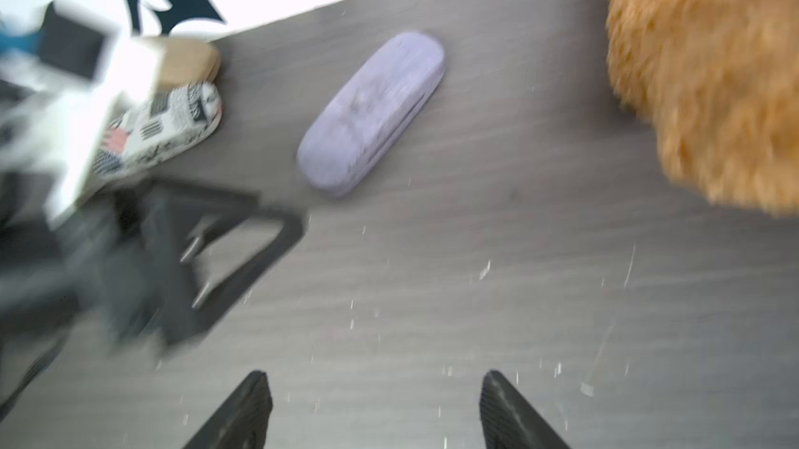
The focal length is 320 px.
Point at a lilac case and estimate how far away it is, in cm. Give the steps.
Location: (350, 136)
Opposite edges: (310, 183), (432, 38)
Size in the image = √((432 - 310)² + (183 - 38)²) = 189 px
True size ≈ 17.3 cm
Depth = focal length · true size / size in the image = 320 · 17.3 / 189 = 29.3 cm
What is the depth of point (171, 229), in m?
0.134
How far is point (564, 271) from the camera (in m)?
0.224
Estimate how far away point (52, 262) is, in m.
0.145
